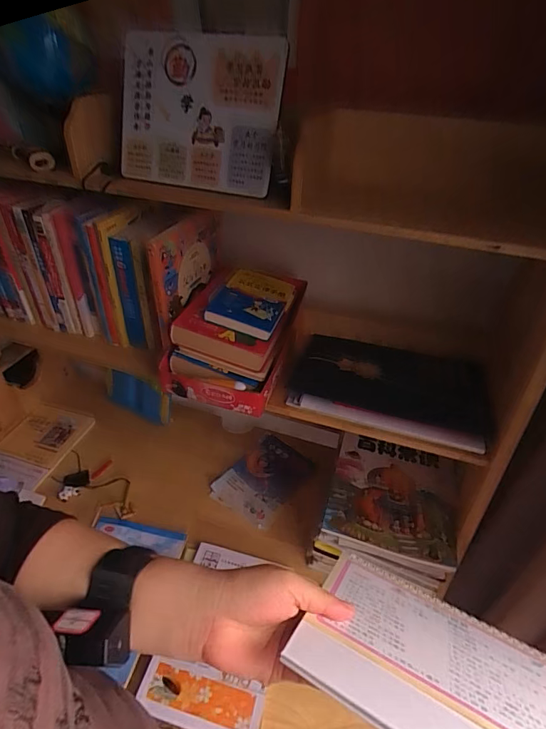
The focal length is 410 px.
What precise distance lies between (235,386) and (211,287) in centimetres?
18.5

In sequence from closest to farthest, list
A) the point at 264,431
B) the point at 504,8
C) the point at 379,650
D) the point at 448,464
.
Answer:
1. the point at 379,650
2. the point at 504,8
3. the point at 448,464
4. the point at 264,431

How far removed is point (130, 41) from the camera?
529 mm

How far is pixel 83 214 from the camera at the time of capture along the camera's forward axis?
617mm

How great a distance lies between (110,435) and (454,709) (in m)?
0.902

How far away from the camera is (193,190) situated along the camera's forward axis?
22.37 inches

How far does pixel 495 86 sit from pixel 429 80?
0.578 feet

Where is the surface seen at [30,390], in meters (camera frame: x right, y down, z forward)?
(-0.622, 0.067, 1.048)

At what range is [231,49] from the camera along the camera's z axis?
0.503 meters

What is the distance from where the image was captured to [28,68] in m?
0.571

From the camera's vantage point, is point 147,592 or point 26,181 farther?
point 26,181

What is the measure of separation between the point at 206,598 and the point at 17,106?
0.749 m

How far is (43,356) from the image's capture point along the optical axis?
1.085 meters

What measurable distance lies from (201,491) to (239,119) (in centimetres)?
71.1

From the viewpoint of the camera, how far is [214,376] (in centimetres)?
64.4

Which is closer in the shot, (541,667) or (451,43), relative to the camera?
(541,667)

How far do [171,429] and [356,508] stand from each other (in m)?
0.525

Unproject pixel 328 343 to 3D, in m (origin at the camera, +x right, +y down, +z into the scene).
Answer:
(0.110, -0.041, 0.803)

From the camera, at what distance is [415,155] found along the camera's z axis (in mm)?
668

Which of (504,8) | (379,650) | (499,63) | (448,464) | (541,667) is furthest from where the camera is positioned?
(448,464)

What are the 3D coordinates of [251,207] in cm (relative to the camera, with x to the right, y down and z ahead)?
(-2.8, -20.3, 53.2)

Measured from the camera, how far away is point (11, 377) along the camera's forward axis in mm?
980

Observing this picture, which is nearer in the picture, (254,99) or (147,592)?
(147,592)
